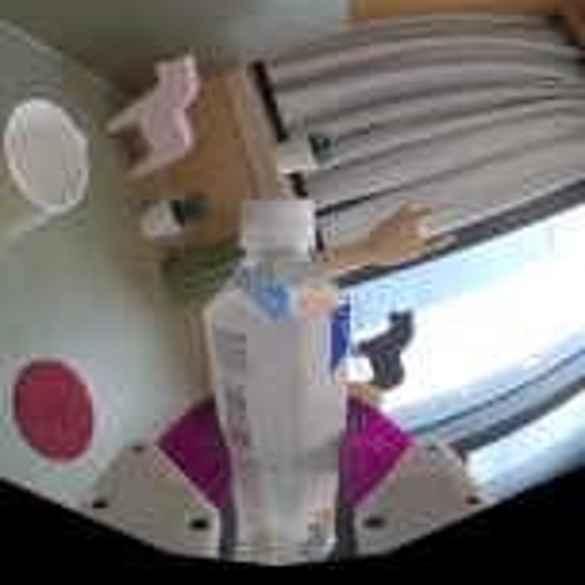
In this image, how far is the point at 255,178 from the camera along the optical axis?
0.515 metres

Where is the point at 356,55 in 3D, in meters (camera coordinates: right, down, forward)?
(0.164, -0.573, 0.667)

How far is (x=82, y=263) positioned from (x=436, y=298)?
108.0 centimetres

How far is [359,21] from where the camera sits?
729 mm

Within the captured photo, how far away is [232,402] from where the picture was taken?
109mm

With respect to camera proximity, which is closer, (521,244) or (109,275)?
(109,275)

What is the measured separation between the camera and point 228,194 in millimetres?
525

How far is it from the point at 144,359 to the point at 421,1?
1117 millimetres

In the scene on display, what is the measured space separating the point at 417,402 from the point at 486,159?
35.37 inches

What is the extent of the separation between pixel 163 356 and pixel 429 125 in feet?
2.501

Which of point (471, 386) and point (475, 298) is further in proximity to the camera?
point (471, 386)

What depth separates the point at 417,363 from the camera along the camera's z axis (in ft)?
3.819

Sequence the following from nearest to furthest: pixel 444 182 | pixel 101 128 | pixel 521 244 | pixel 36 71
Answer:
1. pixel 36 71
2. pixel 101 128
3. pixel 444 182
4. pixel 521 244

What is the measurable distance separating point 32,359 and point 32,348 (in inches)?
0.40

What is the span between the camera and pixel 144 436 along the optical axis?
324 millimetres

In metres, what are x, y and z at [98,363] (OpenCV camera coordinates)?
(-0.192, 0.076, 0.292)

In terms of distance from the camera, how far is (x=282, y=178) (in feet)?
1.733

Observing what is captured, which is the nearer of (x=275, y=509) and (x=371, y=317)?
(x=275, y=509)

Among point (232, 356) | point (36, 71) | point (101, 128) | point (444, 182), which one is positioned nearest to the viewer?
point (232, 356)

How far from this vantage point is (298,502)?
4.80 inches

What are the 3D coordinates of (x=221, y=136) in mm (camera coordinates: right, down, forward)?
(-119, -260, 514)

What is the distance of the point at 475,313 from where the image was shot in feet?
3.618

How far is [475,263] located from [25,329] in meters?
1.223
